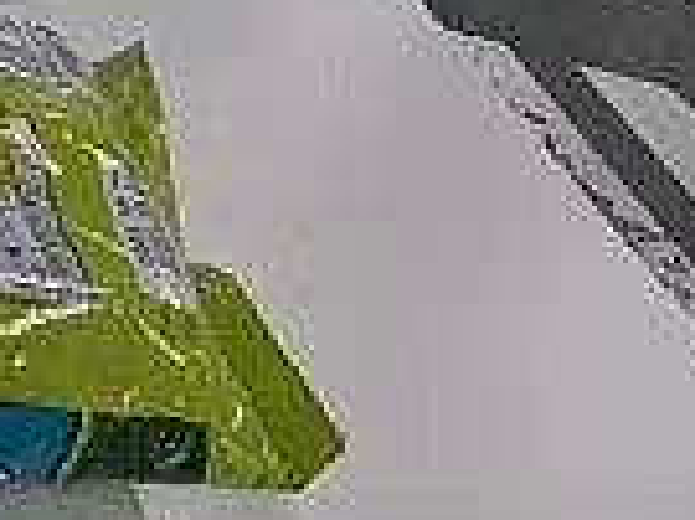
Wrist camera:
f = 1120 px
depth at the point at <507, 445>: 15.0 inches
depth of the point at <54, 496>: 10.0 inches
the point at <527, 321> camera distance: 17.8 inches
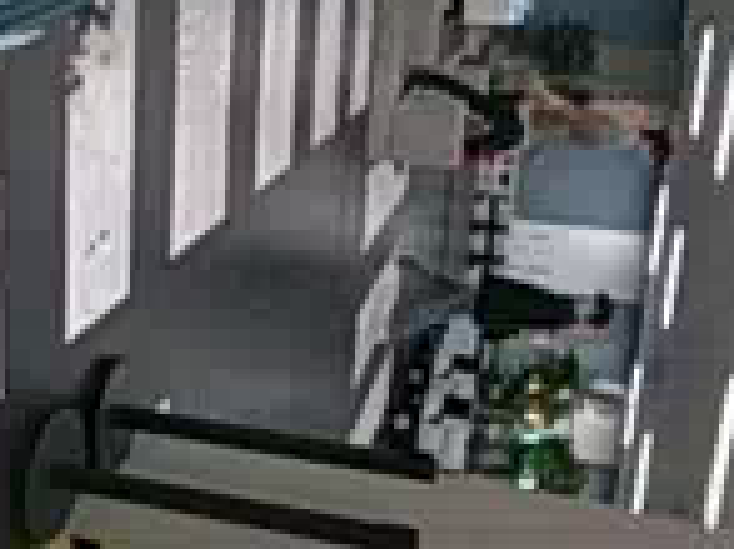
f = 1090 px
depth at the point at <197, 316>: 143.5 inches
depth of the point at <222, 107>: 140.5 inches
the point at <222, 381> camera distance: 161.5 inches
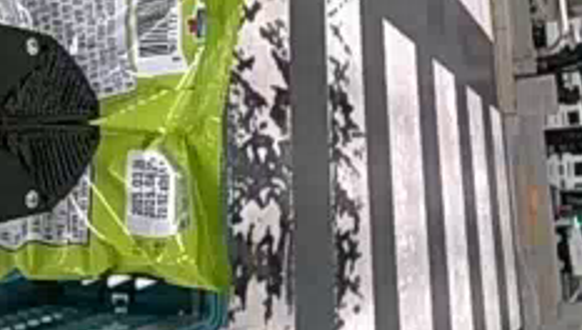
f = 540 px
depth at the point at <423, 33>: 150.1 inches
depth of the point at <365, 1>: 116.6 inches
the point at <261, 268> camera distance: 75.6 inches
